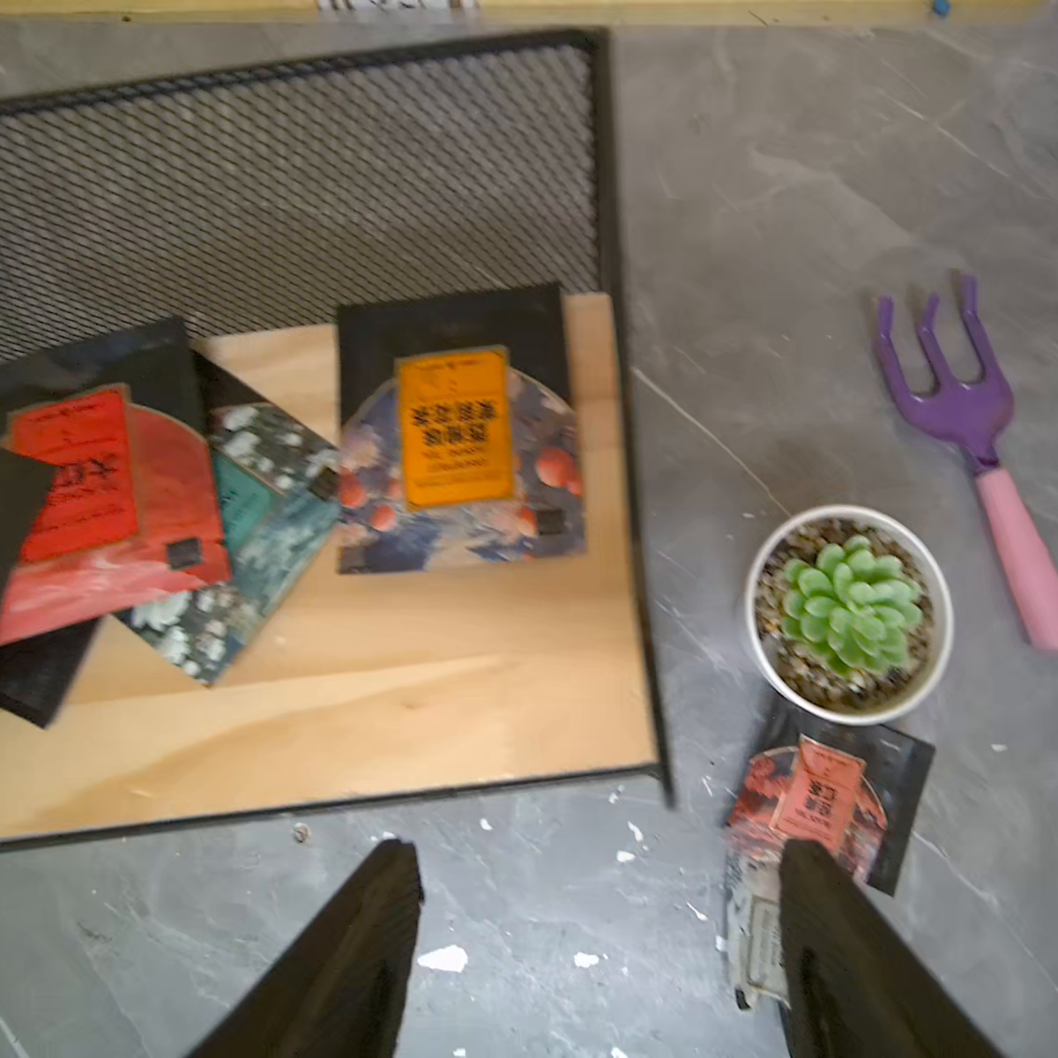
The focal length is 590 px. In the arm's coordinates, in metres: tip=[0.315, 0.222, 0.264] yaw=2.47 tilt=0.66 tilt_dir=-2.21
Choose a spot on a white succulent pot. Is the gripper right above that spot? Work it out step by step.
White succulent pot: pixel (932, 670)
Where the gripper would land: (598, 769)
Error right in the image: about 0.148 m
Error up in the image: about 0.029 m
Image right, in the arm's axes = (cos(yaw), sin(yaw)) = (cos(2.47), sin(2.47)) = (-0.783, 0.622)
Image up, in the arm's axes = (-sin(yaw), cos(yaw)) = (-0.622, -0.783)
Move = error right * image right + error up * image up = 0.148 * (-0.783, 0.622) + 0.029 * (-0.622, -0.783) = (-0.134, 0.069) m
Goal = tip + move = (0.315, 0.222) + (-0.134, 0.069) = (0.181, 0.291) m
Length of the move = sqrt((-0.134)^2 + 0.069^2) = 0.151 m
Lined up (within 0.02 m)? 0.151 >= 0.02, so no
